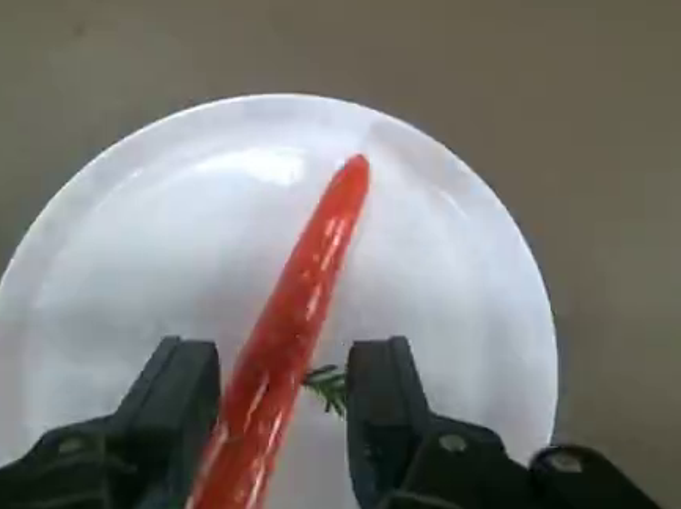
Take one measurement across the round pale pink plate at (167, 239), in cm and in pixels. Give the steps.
Physical size ≈ 17.5 cm
Edge pixels: (2, 281), (540, 276)
Size in pixels = √((540 - 2)² + (281 - 276)²) = 538 px
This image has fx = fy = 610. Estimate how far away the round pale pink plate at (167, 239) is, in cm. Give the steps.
Distance from the camera = focal length × physical size / size in pixels = 610 × 17.5 / 538 = 19.8 cm
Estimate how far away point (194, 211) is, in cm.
20.5
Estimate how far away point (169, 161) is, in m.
0.200
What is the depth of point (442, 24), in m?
0.230
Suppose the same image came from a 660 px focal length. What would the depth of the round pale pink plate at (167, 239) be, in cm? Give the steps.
Distance from the camera = focal length × physical size / size in pixels = 660 × 17.5 / 538 = 21.5 cm
